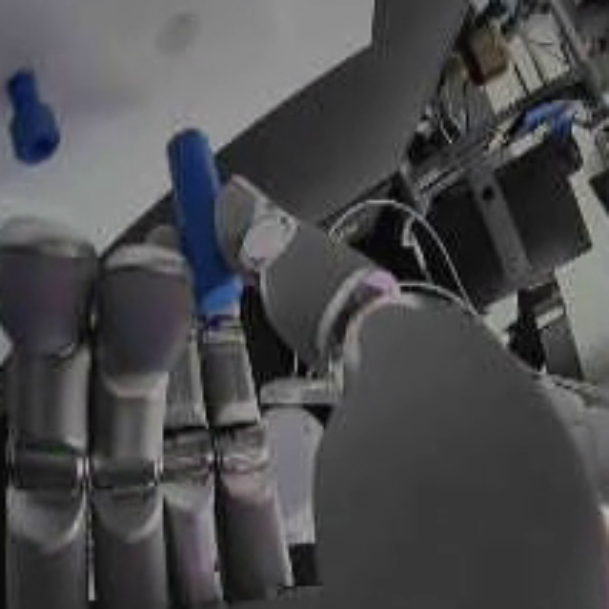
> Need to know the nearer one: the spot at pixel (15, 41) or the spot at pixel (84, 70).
the spot at pixel (15, 41)
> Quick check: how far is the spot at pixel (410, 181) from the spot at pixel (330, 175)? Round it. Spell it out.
seventy-three centimetres
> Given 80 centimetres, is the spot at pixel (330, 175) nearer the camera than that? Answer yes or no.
yes
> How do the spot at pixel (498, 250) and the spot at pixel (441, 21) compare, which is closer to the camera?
the spot at pixel (441, 21)
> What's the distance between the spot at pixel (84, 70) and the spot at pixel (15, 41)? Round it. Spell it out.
three centimetres
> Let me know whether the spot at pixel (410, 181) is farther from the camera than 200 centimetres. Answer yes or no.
no
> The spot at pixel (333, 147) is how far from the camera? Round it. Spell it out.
thirty-four centimetres
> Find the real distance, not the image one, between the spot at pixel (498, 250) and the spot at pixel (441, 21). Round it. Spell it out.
ninety-five centimetres
